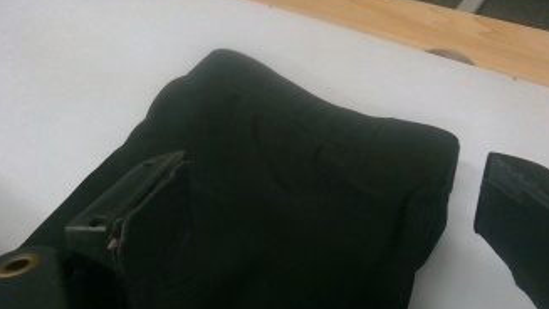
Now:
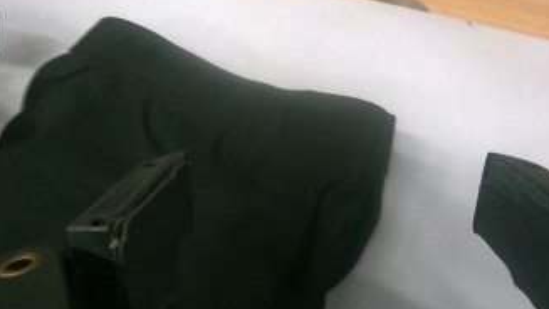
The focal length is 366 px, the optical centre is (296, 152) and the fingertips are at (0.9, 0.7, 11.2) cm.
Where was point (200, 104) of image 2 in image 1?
[305, 124]
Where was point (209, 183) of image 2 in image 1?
[311, 184]
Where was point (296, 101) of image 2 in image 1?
[381, 125]
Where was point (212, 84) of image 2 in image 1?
[311, 108]
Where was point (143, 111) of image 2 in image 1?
[253, 124]
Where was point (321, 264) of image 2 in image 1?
[410, 248]
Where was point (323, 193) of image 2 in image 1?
[407, 197]
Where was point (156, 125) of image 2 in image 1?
[264, 136]
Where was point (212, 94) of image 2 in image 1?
[311, 115]
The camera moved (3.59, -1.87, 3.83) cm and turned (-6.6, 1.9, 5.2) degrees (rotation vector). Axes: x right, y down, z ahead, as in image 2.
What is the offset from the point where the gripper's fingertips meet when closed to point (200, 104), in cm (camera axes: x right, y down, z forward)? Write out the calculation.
In image 1: (305, 124)
Lens distortion: small
Without the rotation = (305, 124) rotated by (6.6, -1.9, -5.2) degrees = (288, 81)
Shift in x = 288 - 200 = 88 px
Pixels from centre = 288 - 296 = -8 px
Depth = (focal length × move right - pixels from centre × move ahead) / shift = (366 × 3.59 - (-8) × 3.83) / 88 = (1313.94 - (-30.64)) / 88 = 1344.58 / 88 = 15.3 cm
Right of the camera = (x - centre x) × depth / focal length = (200 - 296) × 15.3 / 366 = -4.0 cm
Down from the camera = (y - centre y) × depth / focal length = (104 - 152) × 15.3 / 366 = -2.0 cm
From the fingertips = (right, down, depth) - fingertips = (-4.0, -2.0, 15.3) - (0.9, 0.7, 11.2) = (-4.9, -2.7, 4.1) cm
Between the fingers? no
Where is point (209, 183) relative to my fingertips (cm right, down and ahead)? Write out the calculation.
In image 1: (311, 184)
Lens distortion: small
Without the rotation = (311, 184) rotated by (6.6, -1.9, -5.2) degrees = (300, 141)
Shift in x = 300 - 209 = 91 px
Pixels from centre = 300 - 296 = 4 px
Depth = (focal length × move right - pixels from centre × move ahead) / shift = (366 × 3.59 - 4 × 3.83) / 91 = (1313.94 - 15.32) / 91 = 1298.62 / 91 = 14.3 cm
Right of the camera = (x - centre x) × depth / focal length = (209 - 296) × 14.3 / 366 = -3.4 cm
Down from the camera = (y - centre y) × depth / focal length = (183 - 152) × 14.3 / 366 = 1.2 cm
From the fingertips = (right, down, depth) - fingertips = (-3.4, 1.2, 14.3) - (0.9, 0.7, 11.2) = (-4.3, 0.5, 3.1) cm
Between the fingers? no
